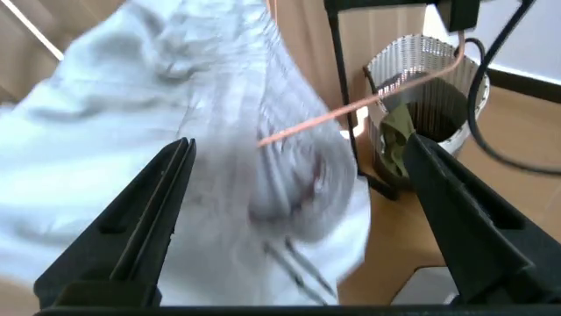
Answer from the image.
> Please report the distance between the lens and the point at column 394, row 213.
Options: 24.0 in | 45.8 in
45.8 in
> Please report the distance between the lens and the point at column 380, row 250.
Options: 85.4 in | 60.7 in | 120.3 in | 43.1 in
43.1 in
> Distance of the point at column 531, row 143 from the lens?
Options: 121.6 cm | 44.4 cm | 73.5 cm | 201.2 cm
121.6 cm
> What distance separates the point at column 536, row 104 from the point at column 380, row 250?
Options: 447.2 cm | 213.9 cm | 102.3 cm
102.3 cm
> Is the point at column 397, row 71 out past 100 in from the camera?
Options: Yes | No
No
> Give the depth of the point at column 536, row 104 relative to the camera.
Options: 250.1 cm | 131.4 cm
131.4 cm
